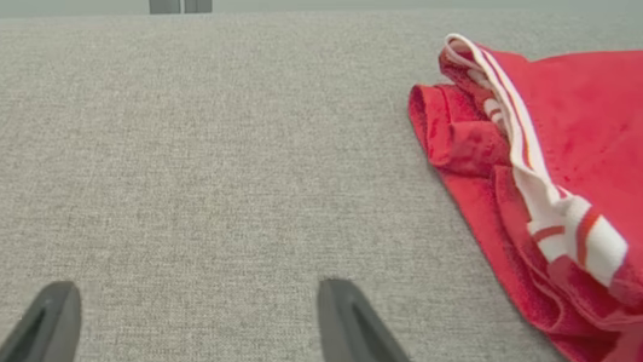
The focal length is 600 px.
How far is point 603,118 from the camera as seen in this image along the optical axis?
273 mm

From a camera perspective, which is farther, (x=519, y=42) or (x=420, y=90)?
(x=519, y=42)

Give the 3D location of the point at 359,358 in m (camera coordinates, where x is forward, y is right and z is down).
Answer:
(0.089, 0.006, 0.026)

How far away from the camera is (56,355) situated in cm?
8.2

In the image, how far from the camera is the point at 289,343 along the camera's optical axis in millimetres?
192

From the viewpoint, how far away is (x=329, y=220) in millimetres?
238

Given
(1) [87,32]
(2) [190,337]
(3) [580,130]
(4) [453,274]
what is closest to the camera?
(2) [190,337]

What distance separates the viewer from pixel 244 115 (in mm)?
290

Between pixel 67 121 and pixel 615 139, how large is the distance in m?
0.230

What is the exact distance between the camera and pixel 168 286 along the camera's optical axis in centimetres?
20.1

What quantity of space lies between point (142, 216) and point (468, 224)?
0.125m

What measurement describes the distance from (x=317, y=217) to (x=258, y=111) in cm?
7.9

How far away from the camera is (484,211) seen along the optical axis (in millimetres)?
247

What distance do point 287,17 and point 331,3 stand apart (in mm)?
335

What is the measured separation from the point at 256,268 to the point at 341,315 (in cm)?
11.8

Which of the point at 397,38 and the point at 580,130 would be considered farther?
the point at 397,38

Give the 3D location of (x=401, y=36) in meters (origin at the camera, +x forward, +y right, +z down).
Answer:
(0.389, 0.045, -0.084)

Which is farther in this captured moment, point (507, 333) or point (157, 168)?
point (157, 168)

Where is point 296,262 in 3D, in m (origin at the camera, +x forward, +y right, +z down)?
(0.218, -0.009, 0.029)

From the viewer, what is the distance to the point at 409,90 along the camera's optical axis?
326mm

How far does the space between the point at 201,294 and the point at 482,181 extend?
12.5cm

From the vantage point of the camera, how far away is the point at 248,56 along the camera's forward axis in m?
0.348

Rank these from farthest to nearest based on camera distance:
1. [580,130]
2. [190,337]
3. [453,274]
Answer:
1. [580,130]
2. [453,274]
3. [190,337]
